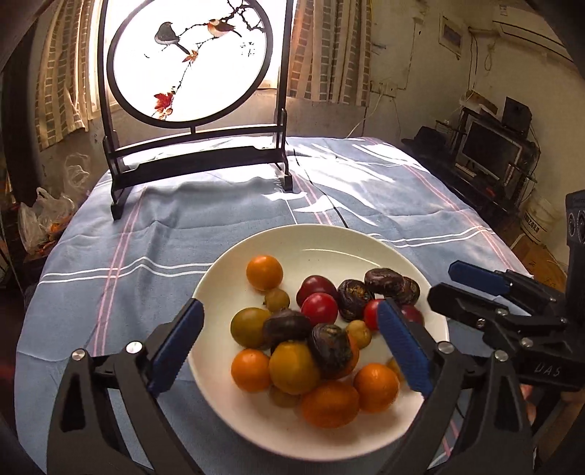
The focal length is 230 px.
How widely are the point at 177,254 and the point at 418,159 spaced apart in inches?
52.38

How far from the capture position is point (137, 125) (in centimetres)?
81.1

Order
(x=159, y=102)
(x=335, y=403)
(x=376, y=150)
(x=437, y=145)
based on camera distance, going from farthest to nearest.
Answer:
1. (x=437, y=145)
2. (x=376, y=150)
3. (x=159, y=102)
4. (x=335, y=403)

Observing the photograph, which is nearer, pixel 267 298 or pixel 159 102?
pixel 267 298

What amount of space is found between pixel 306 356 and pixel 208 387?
8.1 centimetres

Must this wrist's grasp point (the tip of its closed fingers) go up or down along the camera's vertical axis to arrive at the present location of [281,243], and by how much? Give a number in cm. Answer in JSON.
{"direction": "up", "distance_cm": 3.1}

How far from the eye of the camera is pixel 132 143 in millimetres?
849

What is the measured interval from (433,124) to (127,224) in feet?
5.540

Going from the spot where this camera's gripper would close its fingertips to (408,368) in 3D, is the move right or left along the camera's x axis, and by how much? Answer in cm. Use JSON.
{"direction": "right", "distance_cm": 4.9}

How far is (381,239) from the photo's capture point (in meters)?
0.311

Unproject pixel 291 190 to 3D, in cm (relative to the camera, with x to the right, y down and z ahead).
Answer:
(0.3, -9.6, 43.1)

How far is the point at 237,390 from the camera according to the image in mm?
153

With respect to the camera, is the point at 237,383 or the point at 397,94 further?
the point at 397,94

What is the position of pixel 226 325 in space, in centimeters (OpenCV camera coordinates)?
(-6.1, 8.3, 20.0)

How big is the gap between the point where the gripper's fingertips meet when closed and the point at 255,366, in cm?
6.7

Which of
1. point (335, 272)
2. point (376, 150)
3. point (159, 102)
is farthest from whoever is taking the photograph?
point (376, 150)

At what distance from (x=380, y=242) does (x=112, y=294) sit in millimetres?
345

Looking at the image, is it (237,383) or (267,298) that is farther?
(267,298)

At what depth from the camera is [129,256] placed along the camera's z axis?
10.08 inches

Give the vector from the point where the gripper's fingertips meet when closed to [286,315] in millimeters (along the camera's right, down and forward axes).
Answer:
(-2, 18, 20)

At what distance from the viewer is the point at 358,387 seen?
13.9 centimetres

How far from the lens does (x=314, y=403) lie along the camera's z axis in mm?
125

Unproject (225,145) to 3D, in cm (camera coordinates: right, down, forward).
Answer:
(-17.3, -25.3, 54.7)

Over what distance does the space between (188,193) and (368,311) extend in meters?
0.360

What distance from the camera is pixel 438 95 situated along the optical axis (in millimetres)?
1021

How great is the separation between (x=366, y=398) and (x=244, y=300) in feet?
0.497

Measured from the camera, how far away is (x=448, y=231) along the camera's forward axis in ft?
1.180
